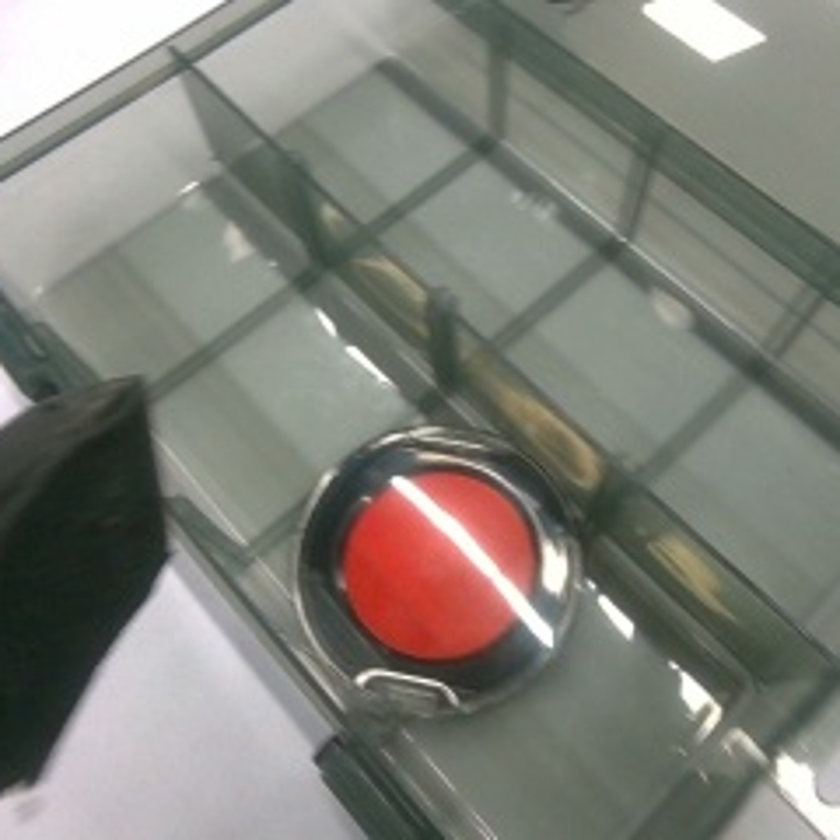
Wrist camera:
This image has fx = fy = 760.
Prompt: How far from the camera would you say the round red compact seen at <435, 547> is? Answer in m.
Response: Around 0.161 m.

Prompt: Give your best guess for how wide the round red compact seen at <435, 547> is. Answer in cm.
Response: Roughly 5.8 cm.

